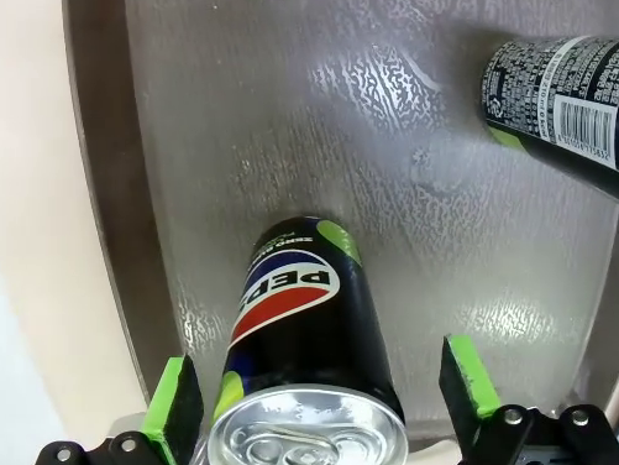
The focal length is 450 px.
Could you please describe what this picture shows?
Two dark drink cans lie on a shiny grey surface, with the black and green fingers of a gripper at the bottom of the view.

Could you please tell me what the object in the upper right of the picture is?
A black drink can.

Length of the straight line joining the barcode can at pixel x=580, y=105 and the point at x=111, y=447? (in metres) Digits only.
0.165

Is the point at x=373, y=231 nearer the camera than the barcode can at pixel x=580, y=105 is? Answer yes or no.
no

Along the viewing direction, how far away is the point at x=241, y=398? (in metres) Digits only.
0.107

